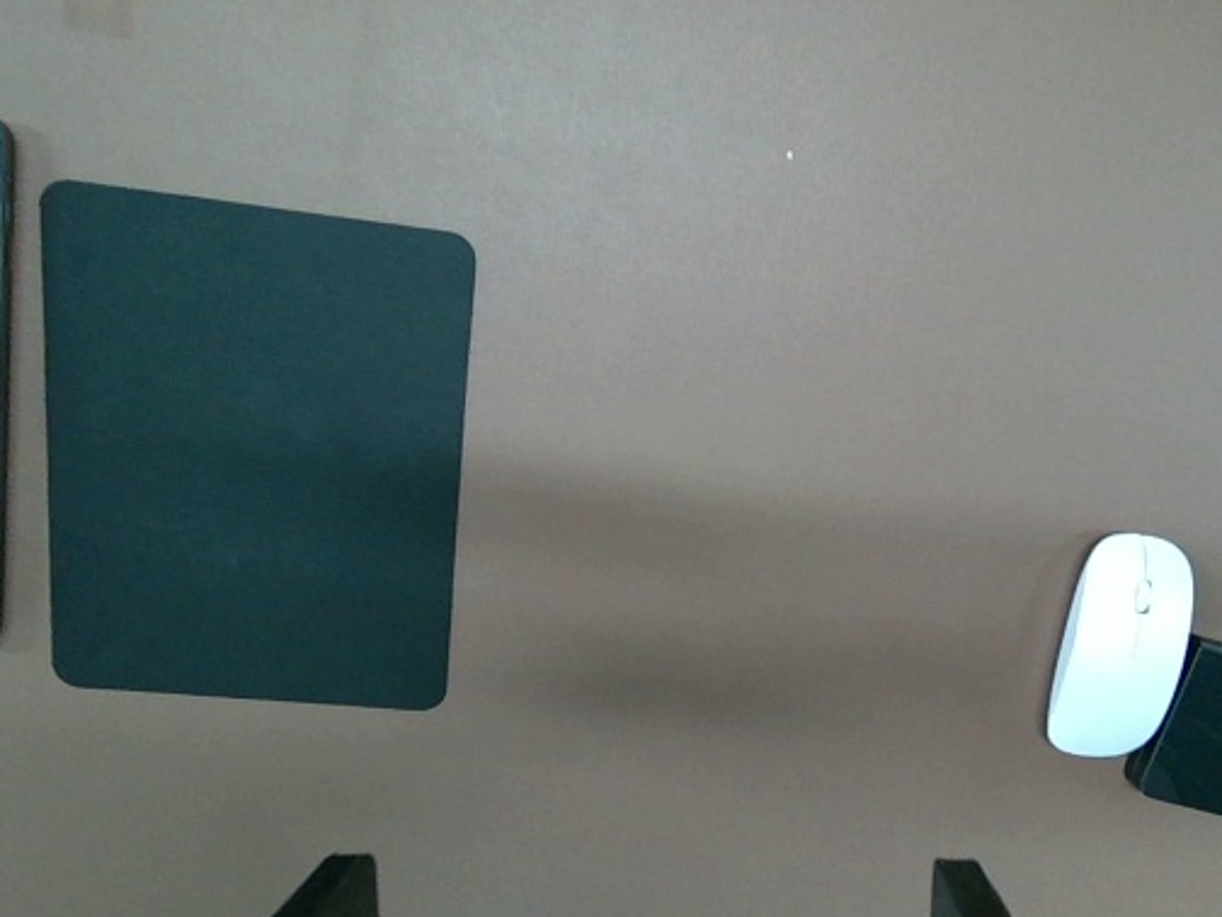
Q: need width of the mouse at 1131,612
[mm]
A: Approx. 58 mm
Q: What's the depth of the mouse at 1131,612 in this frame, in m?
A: Approx. 0.435 m
